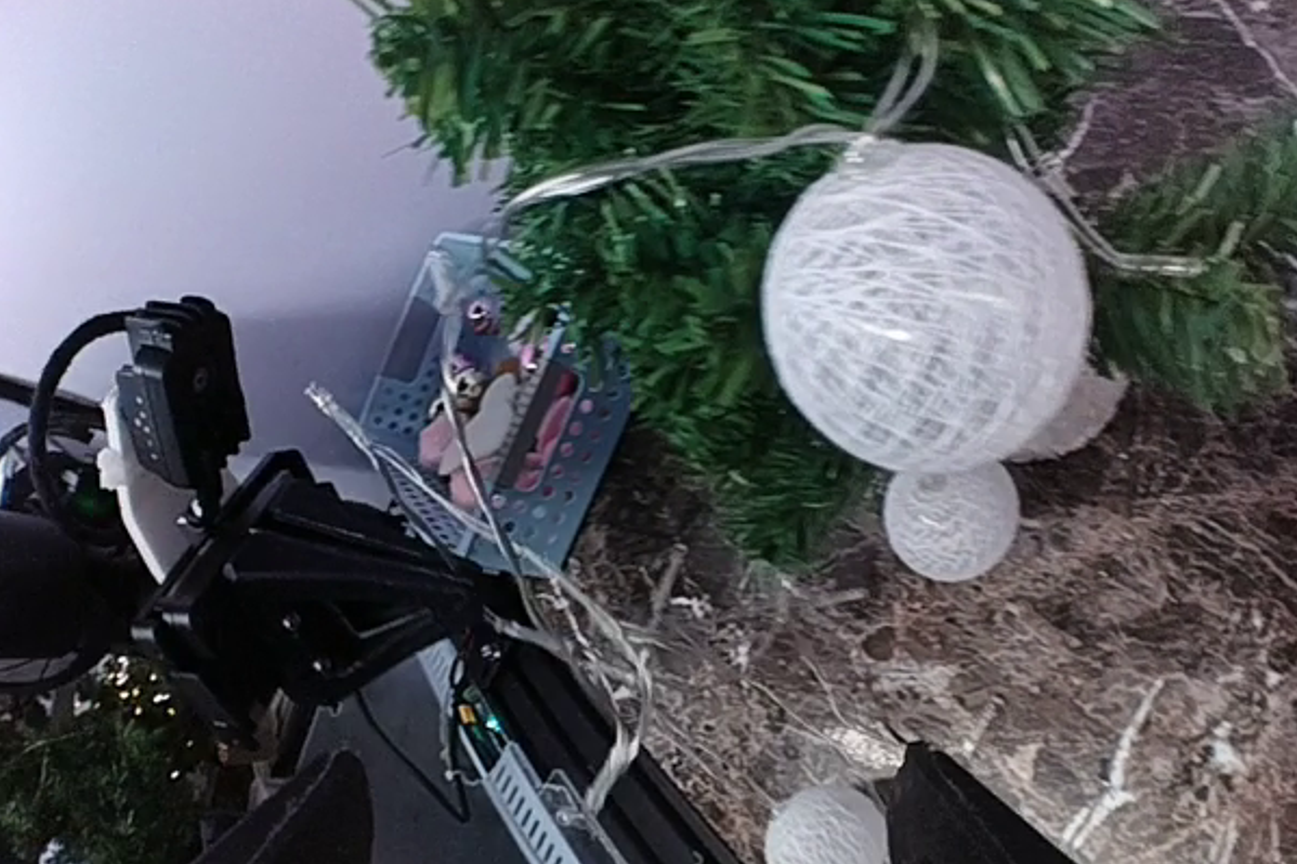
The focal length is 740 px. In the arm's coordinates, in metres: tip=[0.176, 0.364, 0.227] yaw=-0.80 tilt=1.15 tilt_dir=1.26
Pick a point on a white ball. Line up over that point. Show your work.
White ball: at (923, 280)
Going straight down, the gripper lands at: (1060, 750)
Error right in the picture ≈ 0.052 m (measured parallel to the ground, though from here the point appears left of the landing spot)
Error up in the picture ≈ 0.059 m
Picture right, in the arm's axes = (cos(yaw), sin(yaw)) = (cos(-0.80), sin(-0.80)) = (0.697, -0.717)
Picture up, in the arm's axes = (-sin(yaw), cos(yaw)) = (0.717, 0.697)
Move = error right × picture right + error up × picture up = 0.052 × (0.697, -0.717) + 0.059 × (0.717, 0.697) = (0.079, 0.004) m
New position = tip + move = (0.176, 0.364) + (0.079, 0.004) = (0.255, 0.368) m
Distance to move = √(0.079² + 0.004²) = 0.079 m
Lined up to begin with (within 0.02 m)? 0.079 ≥ 0.02, so no
